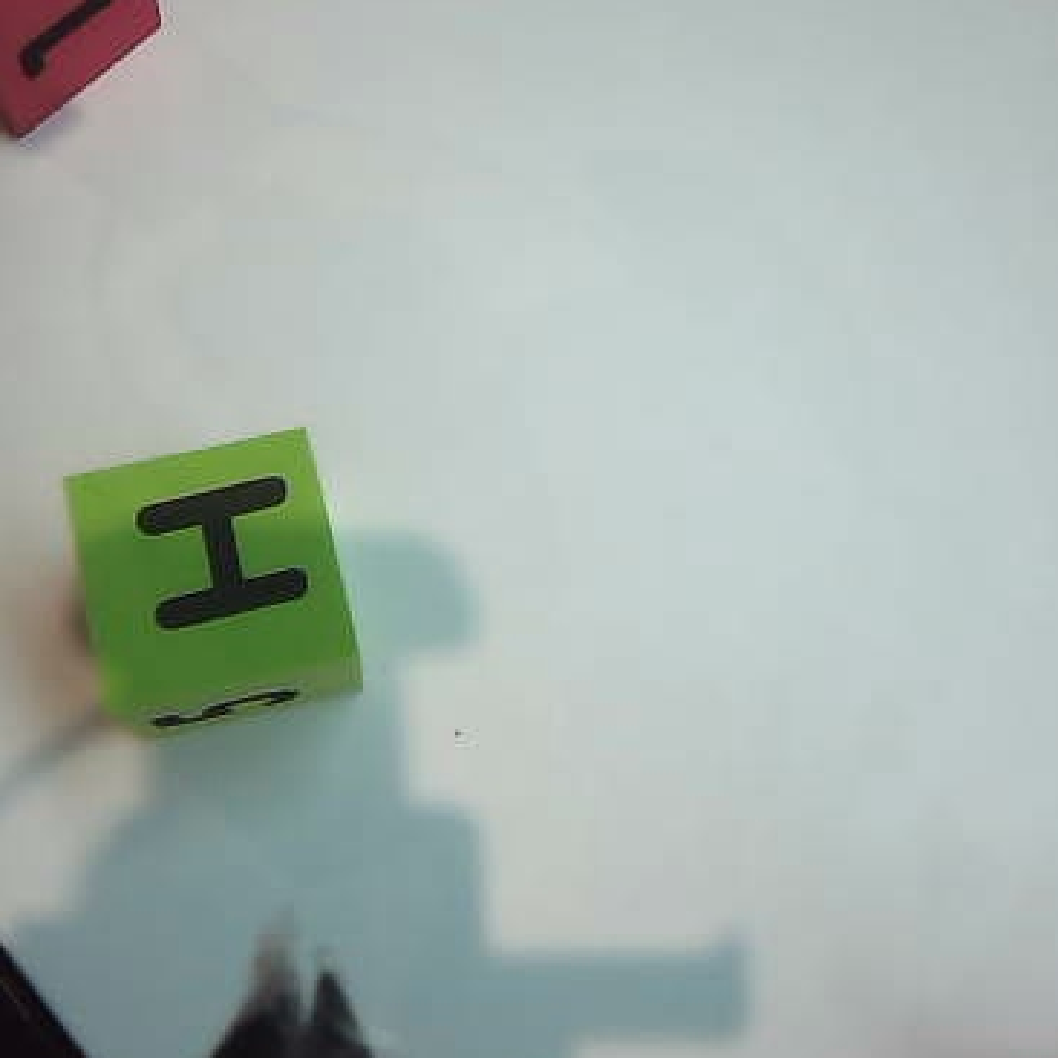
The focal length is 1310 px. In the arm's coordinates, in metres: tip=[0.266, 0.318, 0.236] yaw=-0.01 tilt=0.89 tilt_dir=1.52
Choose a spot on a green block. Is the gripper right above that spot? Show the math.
Green block: at (214, 595)
Spot straight below the gripper: (334, 967)
Gap right in the image ≈ -0.027 m
Gap up in the image ≈ 0.070 m
Image right, in the arm's axes = (cos(yaw), sin(yaw)) = (cos(-0.01), sin(-0.01)) = (1.000, -0.010)
Image up, in the arm's axes = (-sin(yaw), cos(yaw)) = (0.010, 1.000)
Move = gap right × image right + gap up × image up = -0.027 × (1.000, -0.010) + 0.070 × (0.010, 1.000) = (-0.026, 0.070) m
Goal = tip + move = (0.266, 0.318) + (-0.026, 0.070) = (0.240, 0.388) m
Length of the move = √((-0.026)² + 0.070²) = 0.075 m
Lined up (within 0.02 m)? 0.075 ≥ 0.02, so no
